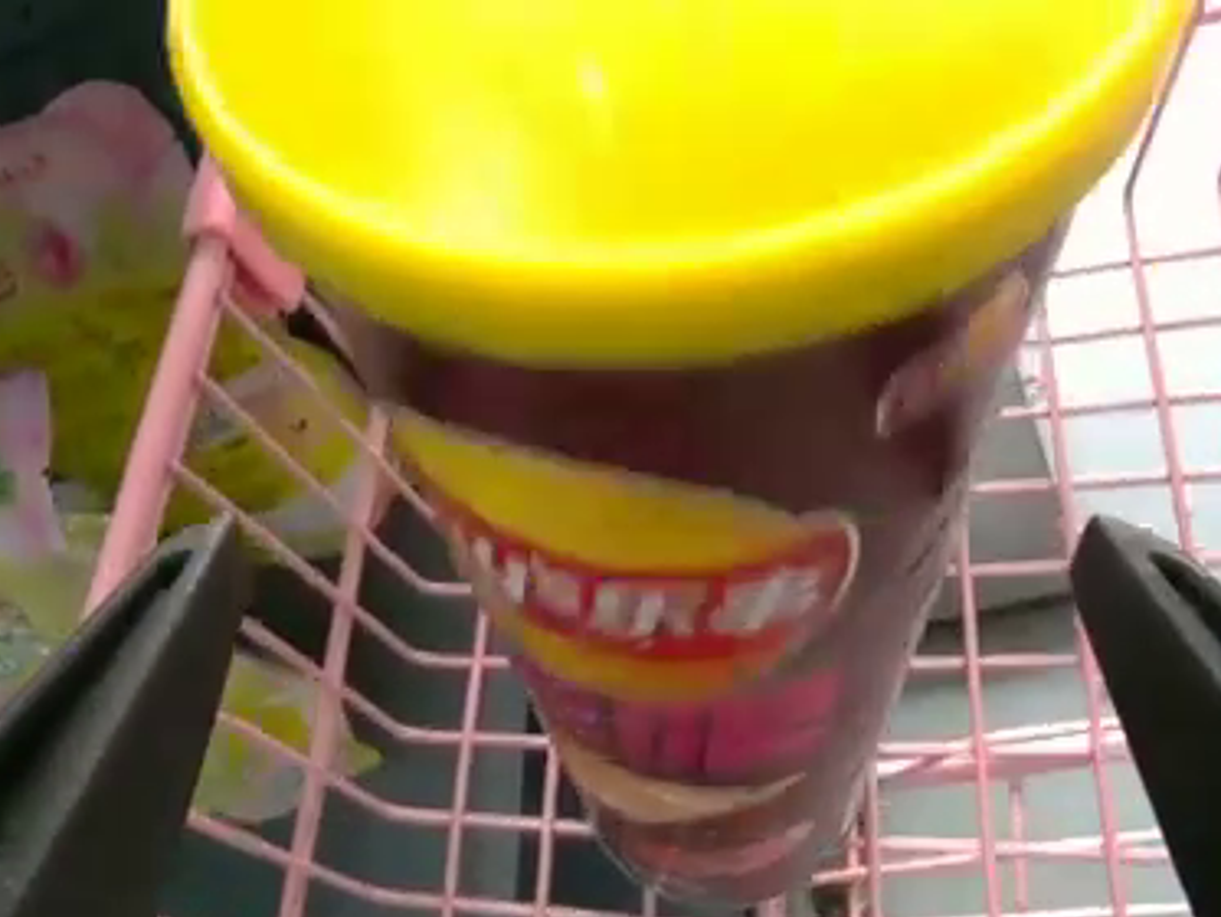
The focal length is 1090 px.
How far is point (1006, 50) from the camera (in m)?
0.062
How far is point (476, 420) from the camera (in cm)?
8.1
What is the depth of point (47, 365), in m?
0.354
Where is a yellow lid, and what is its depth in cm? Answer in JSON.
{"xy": [594, 181], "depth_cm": 6.4}
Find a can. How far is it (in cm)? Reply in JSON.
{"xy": [675, 224], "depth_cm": 6.2}
